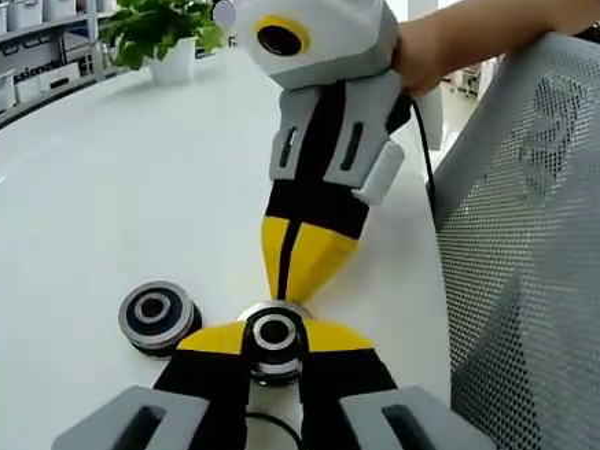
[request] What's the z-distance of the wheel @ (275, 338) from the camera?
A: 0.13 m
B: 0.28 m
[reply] A
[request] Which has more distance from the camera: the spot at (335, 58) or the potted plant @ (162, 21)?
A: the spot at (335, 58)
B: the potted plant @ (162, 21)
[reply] B
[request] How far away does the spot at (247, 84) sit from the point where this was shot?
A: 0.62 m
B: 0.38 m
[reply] A
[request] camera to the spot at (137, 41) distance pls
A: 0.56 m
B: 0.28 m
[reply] A
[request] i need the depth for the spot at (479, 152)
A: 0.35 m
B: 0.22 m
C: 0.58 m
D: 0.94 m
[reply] B
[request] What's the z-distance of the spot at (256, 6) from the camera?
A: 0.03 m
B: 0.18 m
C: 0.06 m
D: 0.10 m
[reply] D
